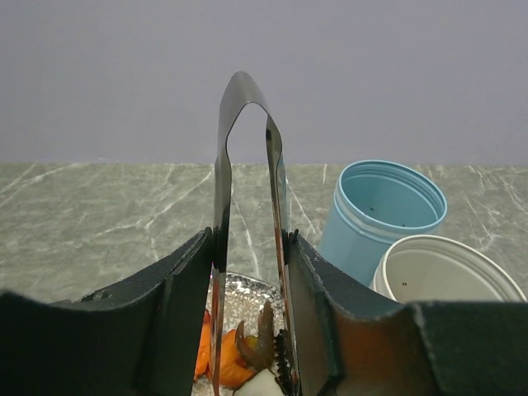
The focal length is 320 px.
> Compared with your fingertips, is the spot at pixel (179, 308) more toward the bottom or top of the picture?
bottom
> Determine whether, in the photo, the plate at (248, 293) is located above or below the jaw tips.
below
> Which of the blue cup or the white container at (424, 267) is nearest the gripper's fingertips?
white container
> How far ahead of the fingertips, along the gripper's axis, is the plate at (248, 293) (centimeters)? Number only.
7.3
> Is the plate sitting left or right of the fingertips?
left
